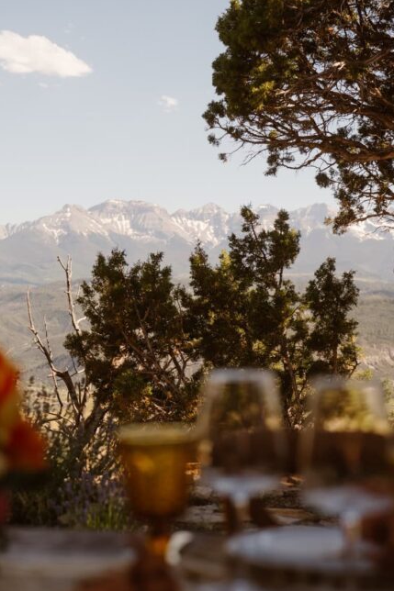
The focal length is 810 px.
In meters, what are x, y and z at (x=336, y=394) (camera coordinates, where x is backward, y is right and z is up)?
(-1.35, 0.23, -0.16)

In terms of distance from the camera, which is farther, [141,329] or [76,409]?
[141,329]

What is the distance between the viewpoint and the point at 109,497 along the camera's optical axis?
12.9 ft

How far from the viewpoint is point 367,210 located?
9.37 metres

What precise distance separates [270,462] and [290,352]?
7.57 m

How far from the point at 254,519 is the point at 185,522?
2.34 m

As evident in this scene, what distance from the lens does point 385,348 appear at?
47409mm

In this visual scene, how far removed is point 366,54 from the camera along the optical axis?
304 inches

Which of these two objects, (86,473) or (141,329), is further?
(141,329)

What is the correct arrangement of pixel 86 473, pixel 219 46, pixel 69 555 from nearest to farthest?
1. pixel 69 555
2. pixel 86 473
3. pixel 219 46

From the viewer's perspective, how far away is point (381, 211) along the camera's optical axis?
9.28 metres

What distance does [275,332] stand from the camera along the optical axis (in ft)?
28.5

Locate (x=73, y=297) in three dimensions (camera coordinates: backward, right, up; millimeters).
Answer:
(-8698, -1329, -26)

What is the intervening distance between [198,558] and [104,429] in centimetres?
491

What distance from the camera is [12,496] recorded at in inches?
163

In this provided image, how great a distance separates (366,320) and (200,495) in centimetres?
5142

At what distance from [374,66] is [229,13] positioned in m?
1.48

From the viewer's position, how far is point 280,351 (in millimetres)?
8781

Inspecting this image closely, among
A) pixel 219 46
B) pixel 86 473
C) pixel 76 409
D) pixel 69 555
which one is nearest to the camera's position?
pixel 69 555

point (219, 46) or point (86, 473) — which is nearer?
point (86, 473)

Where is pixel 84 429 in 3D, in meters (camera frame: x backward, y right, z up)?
(-5.90, -0.83, -0.99)

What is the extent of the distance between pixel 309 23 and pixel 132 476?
6825 mm

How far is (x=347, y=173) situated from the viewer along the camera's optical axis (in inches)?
363
